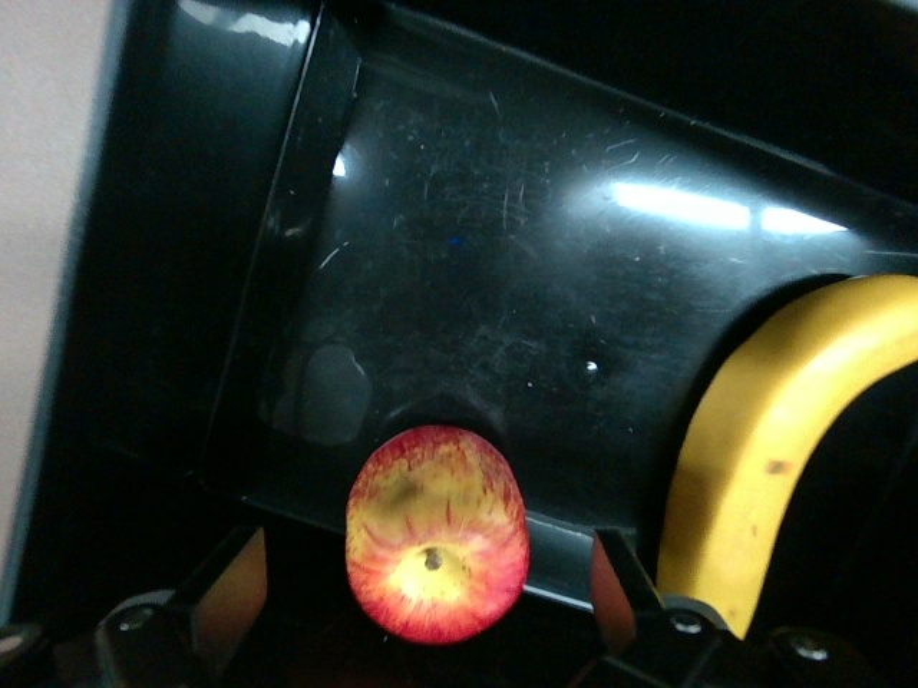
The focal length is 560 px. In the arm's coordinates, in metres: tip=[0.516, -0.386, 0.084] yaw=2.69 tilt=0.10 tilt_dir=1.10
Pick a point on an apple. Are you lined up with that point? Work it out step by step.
Apple: pixel (438, 536)
Where the gripper would land: (432, 528)
Gap right in the picture ≈ 0.002 m
Gap up in the picture ≈ -0.004 m
Picture right, in the arm's axes = (cos(yaw), sin(yaw)) = (cos(2.69), sin(2.69)) = (-0.900, 0.436)
Picture up, in the arm's axes = (-sin(yaw), cos(yaw)) = (-0.436, -0.900)
Move = gap right · picture right + gap up · picture up = 0.002 · (-0.900, 0.436) + (-0.004) · (-0.436, -0.900) = (0.000, 0.004) m
Target = tip + move = (0.516, -0.386) + (0.000, 0.004) = (0.516, -0.382) m
Length of the move = √(0.000² + 0.004²) = 0.004 m
Lined up (within 0.02 m)? 0.004 < 0.02, so yes
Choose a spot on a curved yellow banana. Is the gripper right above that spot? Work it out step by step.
Curved yellow banana: pixel (779, 393)
Where the gripper would land: (432, 528)
Gap right in the picture ≈ 0.125 m
Gap up in the picture ≈ 0.036 m
Picture right, in the arm's axes = (cos(yaw), sin(yaw)) = (cos(2.69), sin(2.69)) = (-0.900, 0.436)
Picture up, in the arm's axes = (-sin(yaw), cos(yaw)) = (-0.436, -0.900)
Move = gap right · picture right + gap up · picture up = 0.125 · (-0.900, 0.436) + 0.036 · (-0.436, -0.900) = (-0.128, 0.022) m
Target = tip + move = (0.516, -0.386) + (-0.128, 0.022) = (0.388, -0.364) m
Length of the move = √((-0.128)² + 0.022²) = 0.130 m
Lined up (within 0.02 m)? 0.130 ≥ 0.02, so no
